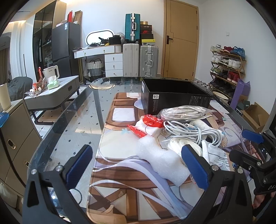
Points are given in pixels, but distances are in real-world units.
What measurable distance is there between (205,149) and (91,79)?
7.624 ft

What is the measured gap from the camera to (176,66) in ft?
7.466

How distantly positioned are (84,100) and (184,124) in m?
0.345

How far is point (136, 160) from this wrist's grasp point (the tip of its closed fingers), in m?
0.053

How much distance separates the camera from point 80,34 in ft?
5.370

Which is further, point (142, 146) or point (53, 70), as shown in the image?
point (53, 70)

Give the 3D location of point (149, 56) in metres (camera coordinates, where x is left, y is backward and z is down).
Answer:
(-0.211, -1.705, -1.055)

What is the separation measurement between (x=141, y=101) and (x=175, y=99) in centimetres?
13.6

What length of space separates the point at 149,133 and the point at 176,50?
257.9 cm

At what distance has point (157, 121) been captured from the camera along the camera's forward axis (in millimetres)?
214

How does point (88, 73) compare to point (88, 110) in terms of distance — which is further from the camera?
point (88, 73)

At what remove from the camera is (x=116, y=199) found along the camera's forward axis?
105mm

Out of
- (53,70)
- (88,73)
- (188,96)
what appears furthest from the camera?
(88,73)

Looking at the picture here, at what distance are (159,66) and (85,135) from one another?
2480mm

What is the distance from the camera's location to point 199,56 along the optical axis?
6.556 feet

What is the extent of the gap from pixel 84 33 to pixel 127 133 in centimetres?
267.3

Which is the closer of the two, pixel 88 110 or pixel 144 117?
pixel 144 117

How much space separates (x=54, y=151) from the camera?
6.42 inches

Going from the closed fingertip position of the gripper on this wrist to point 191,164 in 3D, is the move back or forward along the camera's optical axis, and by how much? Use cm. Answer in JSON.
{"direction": "back", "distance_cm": 4.5}

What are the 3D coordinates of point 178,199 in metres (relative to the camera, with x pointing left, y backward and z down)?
(-0.057, -0.102, 0.118)

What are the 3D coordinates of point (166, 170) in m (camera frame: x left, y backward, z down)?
(-0.039, -0.122, 0.074)

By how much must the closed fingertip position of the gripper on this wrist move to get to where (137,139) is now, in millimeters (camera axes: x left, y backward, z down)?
(0, -73, 14)

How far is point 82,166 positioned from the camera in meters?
0.075

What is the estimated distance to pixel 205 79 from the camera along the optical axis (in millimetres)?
1980

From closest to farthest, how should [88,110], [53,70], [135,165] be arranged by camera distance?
[135,165] < [88,110] < [53,70]

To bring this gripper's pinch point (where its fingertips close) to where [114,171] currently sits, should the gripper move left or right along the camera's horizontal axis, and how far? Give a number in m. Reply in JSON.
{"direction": "left", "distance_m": 0.034}

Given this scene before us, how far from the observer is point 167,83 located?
0.325 meters
